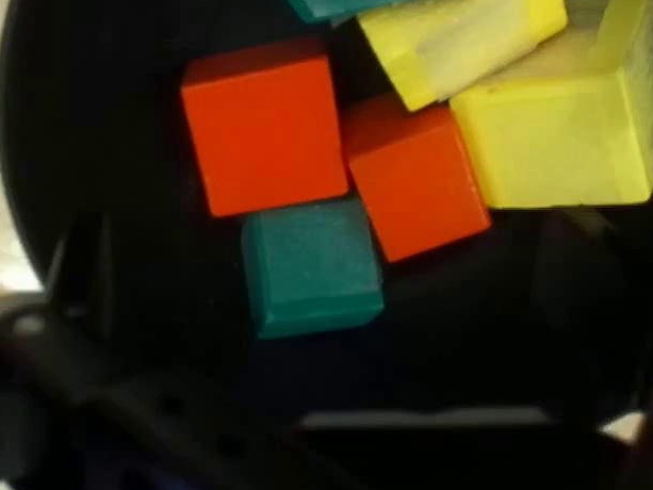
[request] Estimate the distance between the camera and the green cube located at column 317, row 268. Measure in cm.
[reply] About 20.9 centimeters
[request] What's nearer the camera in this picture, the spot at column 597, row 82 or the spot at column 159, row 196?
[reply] The spot at column 597, row 82
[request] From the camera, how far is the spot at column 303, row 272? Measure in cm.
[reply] About 20.9 centimeters
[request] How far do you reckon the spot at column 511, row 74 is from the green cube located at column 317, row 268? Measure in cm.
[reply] About 6.8 centimeters
